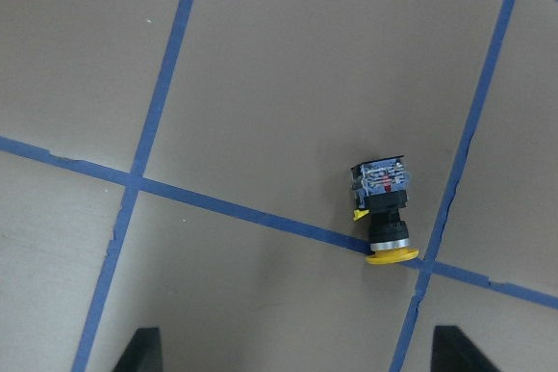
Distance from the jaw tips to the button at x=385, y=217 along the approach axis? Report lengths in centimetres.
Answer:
17.6
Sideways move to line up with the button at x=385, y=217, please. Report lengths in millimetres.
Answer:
right 74
